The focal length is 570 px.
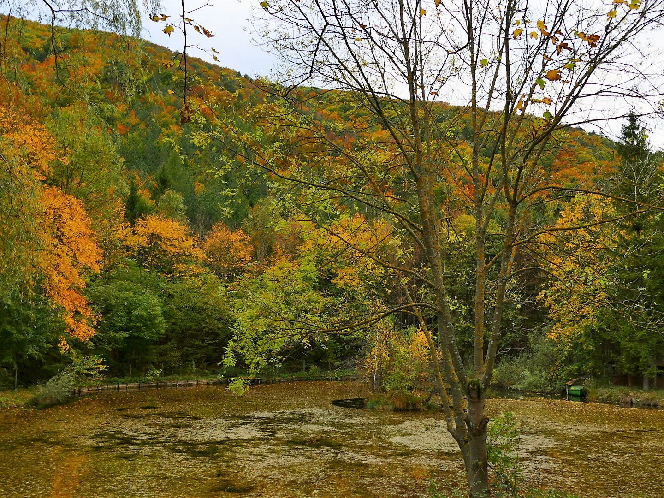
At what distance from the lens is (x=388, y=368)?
20.1 m

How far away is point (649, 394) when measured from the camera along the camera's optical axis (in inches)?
862

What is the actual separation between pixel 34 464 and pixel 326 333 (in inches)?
281

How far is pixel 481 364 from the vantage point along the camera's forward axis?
18.4 feet

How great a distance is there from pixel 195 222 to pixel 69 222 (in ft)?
71.2

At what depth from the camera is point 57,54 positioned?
4.18 m

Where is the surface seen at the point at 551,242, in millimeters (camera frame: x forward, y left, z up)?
(6016, -2337, 66)

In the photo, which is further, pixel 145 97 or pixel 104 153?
pixel 104 153

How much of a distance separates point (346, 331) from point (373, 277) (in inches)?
30.9

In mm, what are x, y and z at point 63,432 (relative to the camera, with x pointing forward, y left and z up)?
(13355, 6303, -4321)

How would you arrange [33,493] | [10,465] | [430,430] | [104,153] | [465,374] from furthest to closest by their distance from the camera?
[104,153] > [430,430] > [10,465] > [33,493] > [465,374]

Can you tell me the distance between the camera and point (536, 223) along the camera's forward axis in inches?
270

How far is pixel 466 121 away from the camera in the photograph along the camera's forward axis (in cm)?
710

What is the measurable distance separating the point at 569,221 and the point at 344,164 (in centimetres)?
1913

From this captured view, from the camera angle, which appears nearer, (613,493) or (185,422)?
(613,493)

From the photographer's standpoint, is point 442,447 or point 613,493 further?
point 442,447

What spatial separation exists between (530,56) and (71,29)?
376 centimetres

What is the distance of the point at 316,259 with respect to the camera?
8.54 meters

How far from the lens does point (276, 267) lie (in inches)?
860

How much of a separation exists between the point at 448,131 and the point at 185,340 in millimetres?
25995

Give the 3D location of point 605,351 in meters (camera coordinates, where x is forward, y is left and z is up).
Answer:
(25.47, -12.33, -4.63)

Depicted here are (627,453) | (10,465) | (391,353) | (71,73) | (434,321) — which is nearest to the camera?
(71,73)

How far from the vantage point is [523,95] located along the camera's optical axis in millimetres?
5328
